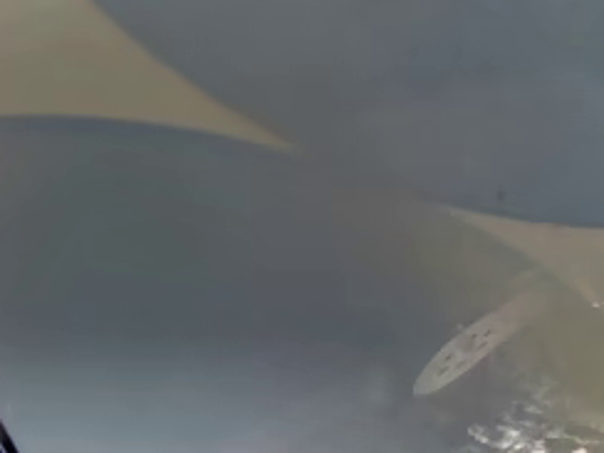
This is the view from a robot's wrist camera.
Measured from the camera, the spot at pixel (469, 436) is 7 cm away.
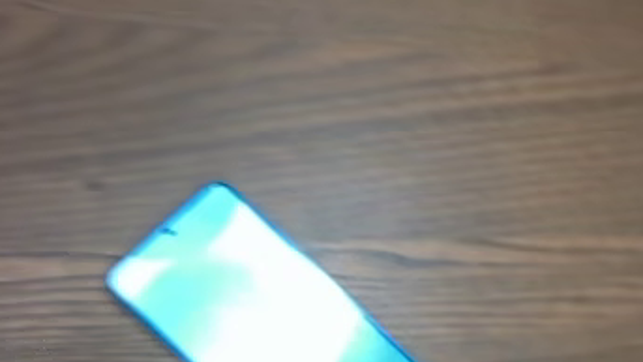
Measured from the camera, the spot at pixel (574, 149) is 39 cm away.
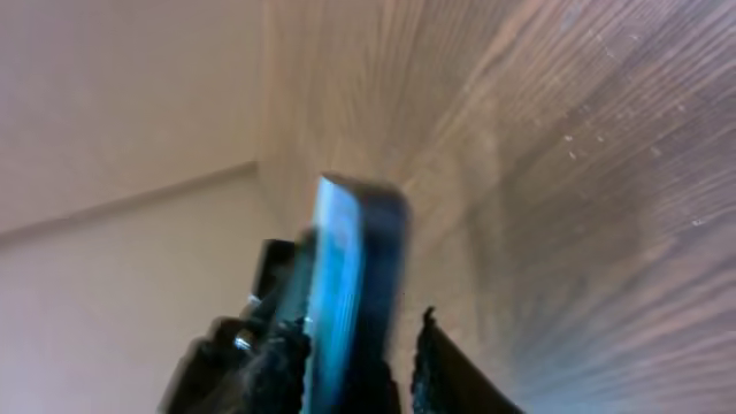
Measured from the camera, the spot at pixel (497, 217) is 31 cm away.
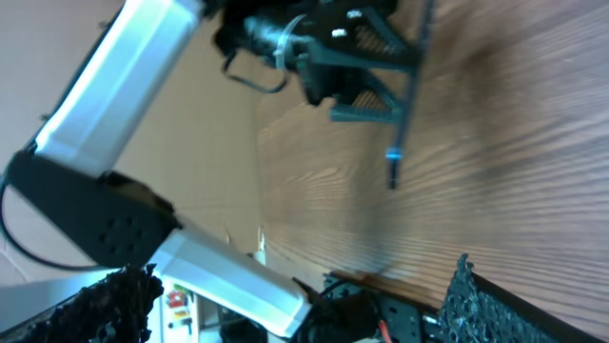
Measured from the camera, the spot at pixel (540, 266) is 28 cm away.
